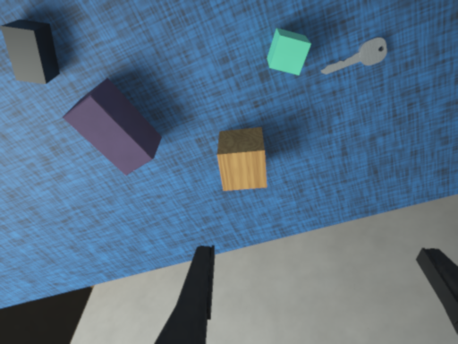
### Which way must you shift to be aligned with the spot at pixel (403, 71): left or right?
right

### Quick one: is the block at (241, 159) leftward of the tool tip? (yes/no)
Yes

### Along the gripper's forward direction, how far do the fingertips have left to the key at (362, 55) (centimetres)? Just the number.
15.6

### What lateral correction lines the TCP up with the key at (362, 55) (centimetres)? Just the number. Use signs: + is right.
+6.2

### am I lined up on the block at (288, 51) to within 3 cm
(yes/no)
No

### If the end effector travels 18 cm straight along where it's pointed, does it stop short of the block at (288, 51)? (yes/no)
No

